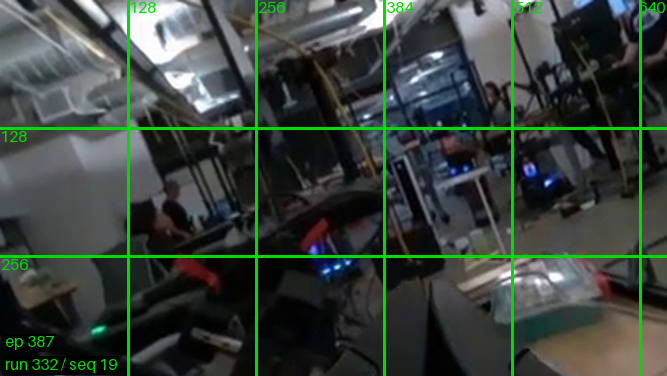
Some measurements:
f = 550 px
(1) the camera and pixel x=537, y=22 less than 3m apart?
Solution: nope
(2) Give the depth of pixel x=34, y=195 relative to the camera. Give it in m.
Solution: 4.50m
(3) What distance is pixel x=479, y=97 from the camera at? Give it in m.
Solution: 4.88m
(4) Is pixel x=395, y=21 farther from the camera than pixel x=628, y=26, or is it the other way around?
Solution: pixel x=395, y=21
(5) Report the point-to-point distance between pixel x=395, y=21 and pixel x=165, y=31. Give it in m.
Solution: 1.97m
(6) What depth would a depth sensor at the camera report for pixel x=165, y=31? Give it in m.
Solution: 4.62m
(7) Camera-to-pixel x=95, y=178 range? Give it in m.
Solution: 4.58m
